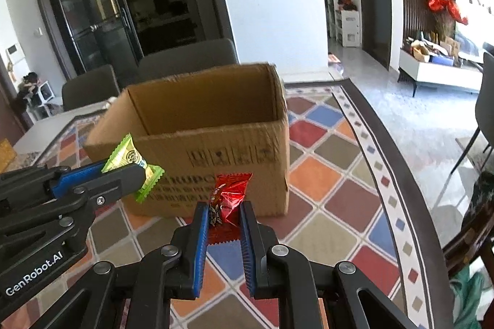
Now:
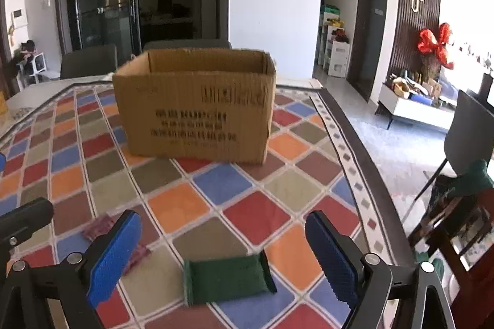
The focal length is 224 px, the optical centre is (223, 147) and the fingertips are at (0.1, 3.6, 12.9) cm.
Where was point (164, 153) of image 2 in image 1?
[168, 214]
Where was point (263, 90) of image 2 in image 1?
[271, 144]
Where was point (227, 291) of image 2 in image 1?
out of view
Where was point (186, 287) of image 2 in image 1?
out of view
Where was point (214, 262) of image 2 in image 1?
out of view
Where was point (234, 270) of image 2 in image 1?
out of view
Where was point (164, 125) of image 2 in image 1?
[157, 191]
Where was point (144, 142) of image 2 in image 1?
[143, 205]
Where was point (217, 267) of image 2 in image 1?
out of view
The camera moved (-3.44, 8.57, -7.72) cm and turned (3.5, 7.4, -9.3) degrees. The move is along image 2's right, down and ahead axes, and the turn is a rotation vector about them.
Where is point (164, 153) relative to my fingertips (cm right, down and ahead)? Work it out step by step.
Same point in image 1: (168, 214)
Lens distortion: small
With the camera's turn undone = (168, 214) rotated by (-3.5, -7.4, 9.3) degrees = (123, 220)
Shift in y = 220 - 153 = 67 px
Pixels from centre = 220 - 147 = 73 px
Depth = (focal length · move down - pixels from centre · move ahead) / shift = (224 · 8.57 - 73 · (-7.72)) / 67 = (1919.68 - (-563.56)) / 67 = 2483.24 / 67 = 37.1 cm
Right of the camera ≈ -9.9 cm
Down from the camera ≈ 1.0 cm
Offset = (right, down, depth) - fingertips = (-9.9, 1.0, 37.1) - (0.1, 3.6, 12.9) = (-10.0, -2.6, 24.2) cm
Would the fingertips close on that exact spot? no
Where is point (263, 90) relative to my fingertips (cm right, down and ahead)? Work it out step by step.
Same point in image 1: (271, 144)
Lens distortion: small
With the camera's turn undone = (271, 144) rotated by (-3.5, -7.4, 9.3) degrees = (240, 163)
Shift in y = 163 - 90 = 73 px
Pixels from centre = 163 - 147 = 16 px
Depth = (focal length · move down - pixels from centre · move ahead) / shift = (224 · 8.57 - 16 · (-7.72)) / 73 = (1919.68 - (-123.52)) / 73 = 2043.2 / 73 = 28.0 cm
Right of the camera ≈ 5.2 cm
Down from the camera ≈ -7.4 cm
Offset = (right, down, depth) - fingertips = (5.2, -7.4, 28.0) - (0.1, 3.6, 12.9) = (5.1, -11.0, 15.1) cm
Would the fingertips close on that exact spot? no
